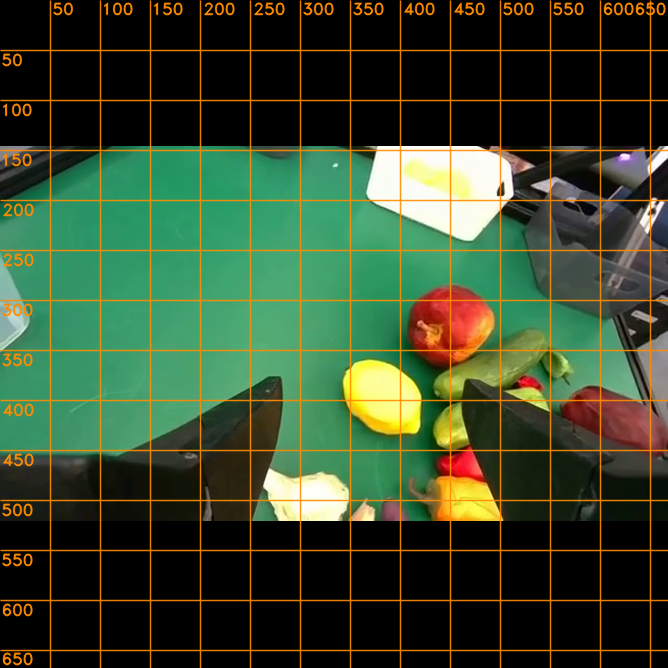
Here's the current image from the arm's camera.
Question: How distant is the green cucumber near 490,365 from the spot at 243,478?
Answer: 27.9 centimeters

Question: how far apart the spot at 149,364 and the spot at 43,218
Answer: 20.2 centimeters

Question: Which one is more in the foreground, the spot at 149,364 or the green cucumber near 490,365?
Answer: The spot at 149,364

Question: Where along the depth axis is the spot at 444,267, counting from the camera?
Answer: 45.0 centimeters

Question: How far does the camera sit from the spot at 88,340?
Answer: 26.4 centimeters

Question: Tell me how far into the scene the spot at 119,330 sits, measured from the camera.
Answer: 27.7 centimeters

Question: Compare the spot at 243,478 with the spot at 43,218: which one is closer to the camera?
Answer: The spot at 243,478

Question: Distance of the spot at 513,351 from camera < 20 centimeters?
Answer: No

